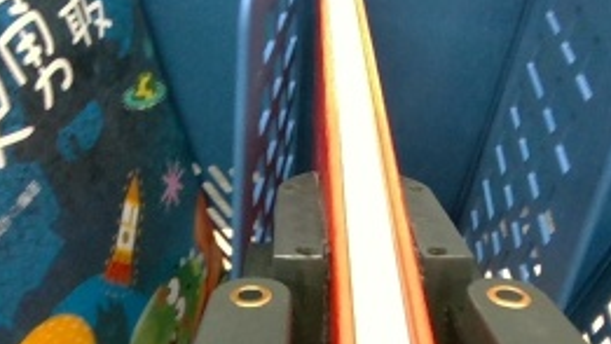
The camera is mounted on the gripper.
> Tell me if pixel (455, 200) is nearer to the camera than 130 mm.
no
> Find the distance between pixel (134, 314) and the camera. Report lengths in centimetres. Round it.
20 cm
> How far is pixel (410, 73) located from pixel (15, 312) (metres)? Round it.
0.16 m
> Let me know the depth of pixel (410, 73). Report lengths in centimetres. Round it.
20 cm
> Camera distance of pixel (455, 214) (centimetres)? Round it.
25 cm
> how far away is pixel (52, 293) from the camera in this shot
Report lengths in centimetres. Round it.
16 cm
